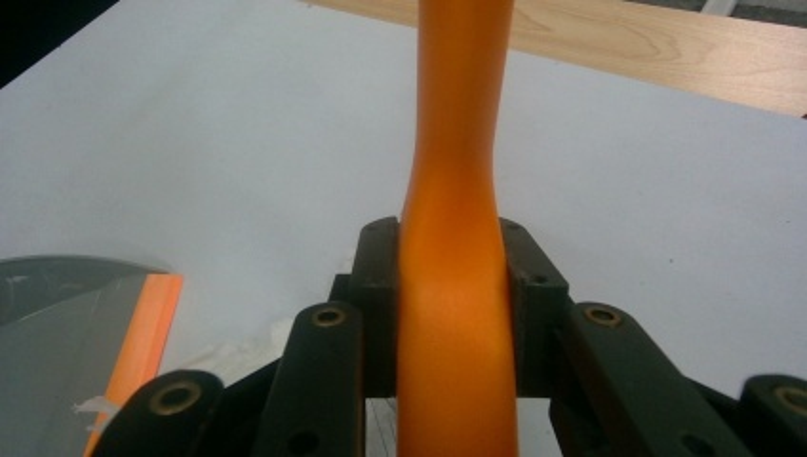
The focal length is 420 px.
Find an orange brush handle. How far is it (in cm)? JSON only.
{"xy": [455, 334], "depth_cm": 7.4}
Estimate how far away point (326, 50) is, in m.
0.287
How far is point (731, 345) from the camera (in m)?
0.153
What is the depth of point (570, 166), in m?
0.206
